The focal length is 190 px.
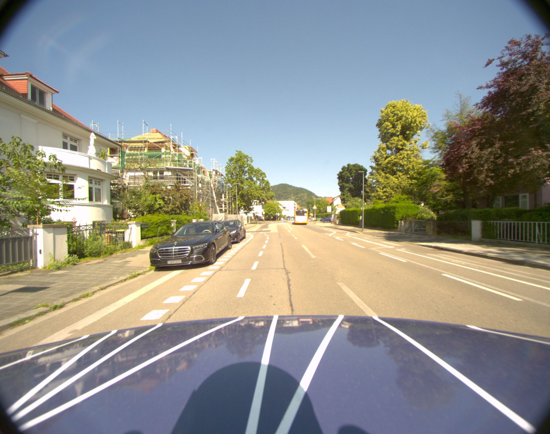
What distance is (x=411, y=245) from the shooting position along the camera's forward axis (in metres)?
11.4

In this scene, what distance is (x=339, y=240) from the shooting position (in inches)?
520

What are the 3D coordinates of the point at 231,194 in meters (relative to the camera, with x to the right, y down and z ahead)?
(-11.18, -6.07, 48.16)

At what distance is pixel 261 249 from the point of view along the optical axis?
32.9ft

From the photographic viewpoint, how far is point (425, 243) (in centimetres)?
1162

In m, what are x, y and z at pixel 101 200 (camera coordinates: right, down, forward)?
(-12.80, -1.37, 14.18)

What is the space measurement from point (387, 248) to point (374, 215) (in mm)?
11593

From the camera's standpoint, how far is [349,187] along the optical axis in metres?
40.2

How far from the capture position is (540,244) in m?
8.09

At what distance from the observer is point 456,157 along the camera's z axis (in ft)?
28.4

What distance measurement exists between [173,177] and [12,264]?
21703 millimetres

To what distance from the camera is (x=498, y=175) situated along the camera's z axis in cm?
799

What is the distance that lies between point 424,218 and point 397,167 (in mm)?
14793

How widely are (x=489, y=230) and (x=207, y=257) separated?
13644mm

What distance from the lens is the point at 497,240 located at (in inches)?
384

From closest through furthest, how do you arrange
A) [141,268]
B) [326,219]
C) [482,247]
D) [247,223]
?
1. [141,268]
2. [482,247]
3. [247,223]
4. [326,219]

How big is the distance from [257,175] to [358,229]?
3167 centimetres

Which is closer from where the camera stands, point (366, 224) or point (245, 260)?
point (245, 260)

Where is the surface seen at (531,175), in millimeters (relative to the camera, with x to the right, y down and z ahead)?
(9673, -1658, 7311)

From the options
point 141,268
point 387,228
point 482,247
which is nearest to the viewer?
point 141,268

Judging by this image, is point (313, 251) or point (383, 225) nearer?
point (313, 251)

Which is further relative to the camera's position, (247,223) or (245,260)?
(247,223)

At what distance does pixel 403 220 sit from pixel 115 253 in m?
20.1
